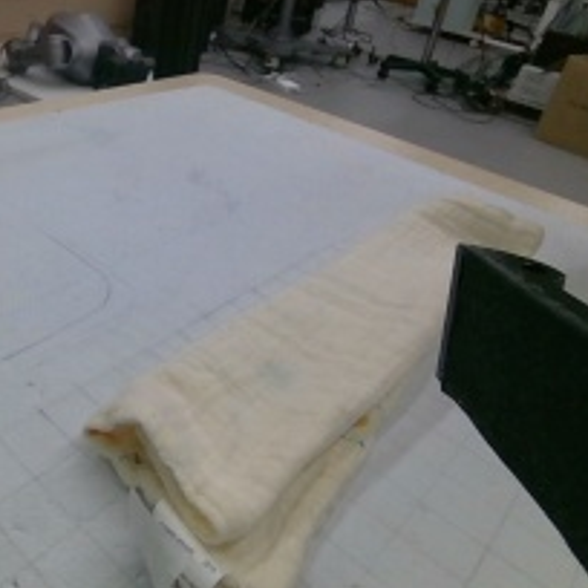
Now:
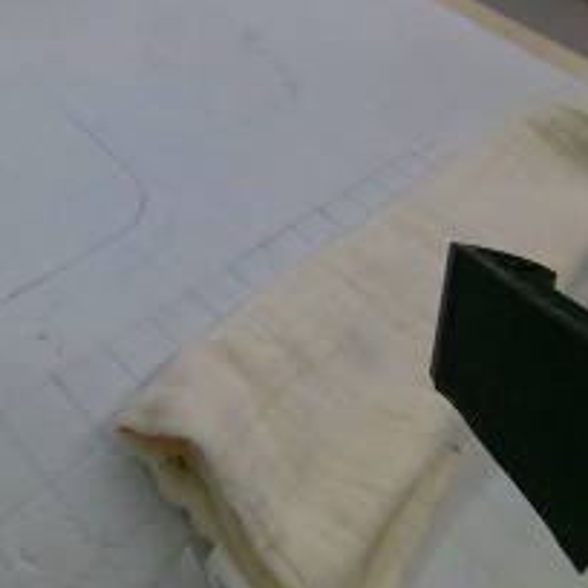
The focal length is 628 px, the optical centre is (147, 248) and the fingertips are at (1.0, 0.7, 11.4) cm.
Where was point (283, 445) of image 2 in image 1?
[214, 438]
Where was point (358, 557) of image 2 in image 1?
[269, 504]
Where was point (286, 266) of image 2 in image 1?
[219, 322]
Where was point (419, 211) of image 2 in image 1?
[327, 279]
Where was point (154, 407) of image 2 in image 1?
[110, 409]
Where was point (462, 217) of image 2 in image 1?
[361, 281]
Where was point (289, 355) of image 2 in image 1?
[219, 378]
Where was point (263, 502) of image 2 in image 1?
[191, 463]
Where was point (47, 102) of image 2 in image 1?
[33, 229]
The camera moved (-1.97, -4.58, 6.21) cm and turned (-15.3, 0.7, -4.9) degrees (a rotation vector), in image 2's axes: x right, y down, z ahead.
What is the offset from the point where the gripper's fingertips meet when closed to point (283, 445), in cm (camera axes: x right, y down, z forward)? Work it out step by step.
Same point in image 1: (214, 438)
Lens distortion: small
With the camera's turn undone = (214, 438) rotated by (15.3, -0.7, 4.9) degrees = (195, 269)
Disparity in y = 269 - 445 = -176 px
Pixels from centre = 269 - 248 = 21 px
Depth = (focal length * move down - pixels from centre * move ahead) / disparity = (628 * (-4.58) - 21 * 6.21) / (-176) = (-2876.24 - 130.41) / (-176) = -3006.65 / (-176) = 17.1 cm
Right of the camera = (x - centre x) * depth / focal length = (283 - 147) * 17.1 / 628 = 3.7 cm
Down from the camera = (y - centre y) * depth / focal length = (445 - 248) * 17.1 / 628 = 5.4 cm
Offset = (right, down, depth) - fingertips = (3.7, 5.4, 17.1) - (1.0, 0.7, 11.4) = (2.7, 4.7, 5.7) cm
Between the fingers? no
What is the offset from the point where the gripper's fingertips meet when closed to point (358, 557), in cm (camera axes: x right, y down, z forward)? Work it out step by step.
Same point in image 1: (269, 504)
Lens distortion: small
With the camera's turn undone = (269, 504) rotated by (15.3, -0.7, 4.9) degrees = (239, 332)
Disparity in y = 332 - 557 = -225 px
Pixels from centre = 332 - 248 = 84 px
Depth = (focal length * move down - pixels from centre * move ahead) / disparity = (628 * (-4.58) - 84 * 6.21) / (-225) = (-2876.24 - 521.64) / (-225) = -3397.88 / (-225) = 15.1 cm
Right of the camera = (x - centre x) * depth / focal length = (358 - 147) * 15.1 / 628 = 5.1 cm
Down from the camera = (y - centre y) * depth / focal length = (557 - 248) * 15.1 / 628 = 7.4 cm
Offset = (right, down, depth) - fingertips = (5.1, 7.4, 15.1) - (1.0, 0.7, 11.4) = (4.1, 6.7, 3.7) cm
Between the fingers? no
